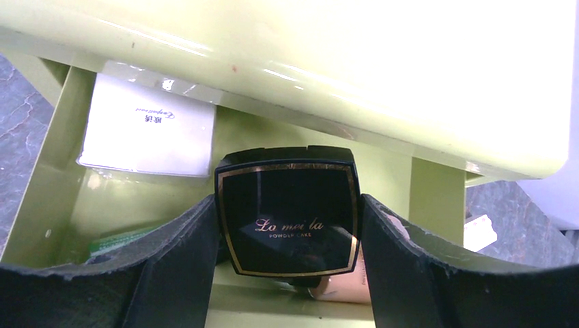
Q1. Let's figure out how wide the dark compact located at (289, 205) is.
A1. 62 millimeters

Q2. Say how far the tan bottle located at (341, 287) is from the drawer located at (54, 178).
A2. 159 millimeters

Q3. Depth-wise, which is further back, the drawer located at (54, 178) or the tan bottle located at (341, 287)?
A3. The tan bottle

